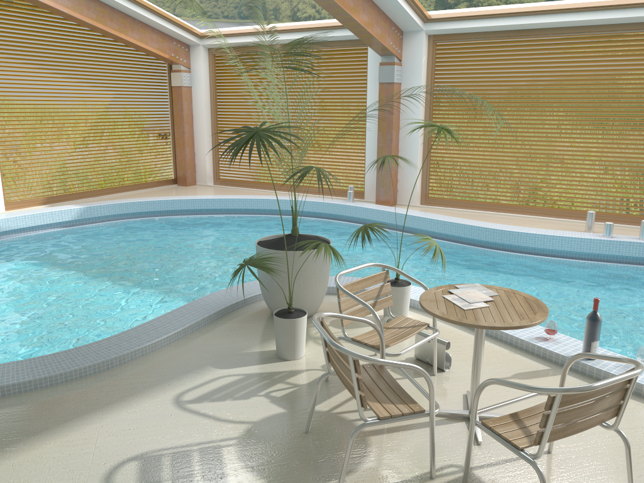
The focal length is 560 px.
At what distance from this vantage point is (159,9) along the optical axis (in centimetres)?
1075

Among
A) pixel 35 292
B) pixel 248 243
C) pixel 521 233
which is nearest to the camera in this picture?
pixel 35 292

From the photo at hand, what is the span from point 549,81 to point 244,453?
8355mm

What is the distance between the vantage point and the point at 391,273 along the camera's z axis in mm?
7024

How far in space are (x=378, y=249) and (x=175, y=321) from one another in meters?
4.20

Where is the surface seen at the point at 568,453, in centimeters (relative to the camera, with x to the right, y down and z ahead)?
(132, 113, 298)

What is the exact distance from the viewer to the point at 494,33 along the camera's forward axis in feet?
30.2

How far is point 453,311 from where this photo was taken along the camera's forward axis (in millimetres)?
3010

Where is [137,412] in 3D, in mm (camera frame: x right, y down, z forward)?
(-1106, 1027, 3343)

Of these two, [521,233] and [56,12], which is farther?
[56,12]

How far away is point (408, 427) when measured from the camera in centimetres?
320

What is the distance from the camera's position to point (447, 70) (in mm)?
9937

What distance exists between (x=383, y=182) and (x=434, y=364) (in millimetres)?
6646

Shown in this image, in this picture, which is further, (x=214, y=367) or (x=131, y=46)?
(x=131, y=46)

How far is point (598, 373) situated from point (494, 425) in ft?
5.27

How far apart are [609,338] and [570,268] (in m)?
2.34

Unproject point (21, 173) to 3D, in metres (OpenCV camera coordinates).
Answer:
(-8.73, -1.96, 16.18)

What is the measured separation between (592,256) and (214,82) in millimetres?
8527

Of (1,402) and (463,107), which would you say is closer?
(1,402)

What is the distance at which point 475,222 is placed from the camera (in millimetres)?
8516

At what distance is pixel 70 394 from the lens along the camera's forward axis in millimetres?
3556

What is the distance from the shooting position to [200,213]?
35.2 ft

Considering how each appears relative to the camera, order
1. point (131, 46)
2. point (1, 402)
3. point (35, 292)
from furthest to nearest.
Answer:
point (131, 46)
point (35, 292)
point (1, 402)
